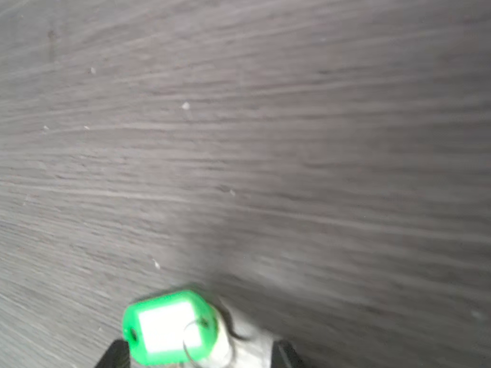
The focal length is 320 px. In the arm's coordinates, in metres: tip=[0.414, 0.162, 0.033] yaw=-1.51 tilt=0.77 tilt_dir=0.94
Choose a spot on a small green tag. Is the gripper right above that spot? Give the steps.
Small green tag: at (164, 327)
Going straight down, the gripper lands at: (219, 338)
Gap right in the image ≈ -0.021 m
Gap up in the image ≈ -0.001 m
Image right, in the arm's axes = (cos(yaw), sin(yaw)) = (cos(-1.51), sin(-1.51)) = (0.061, -0.998)
Image up, in the arm's axes = (-sin(yaw), cos(yaw)) = (0.998, 0.061)
Move = gap right × image right + gap up × image up = -0.021 × (0.061, -0.998) + (-0.001) × (0.998, 0.061) = (-0.002, 0.021) m
New position = tip + move = (0.414, 0.162) + (-0.002, 0.021) = (0.412, 0.183) m
Distance to move = √((-0.002)² + 0.021²) = 0.021 m
Lined up (within 0.02 m)? 0.021 ≥ 0.02, so no
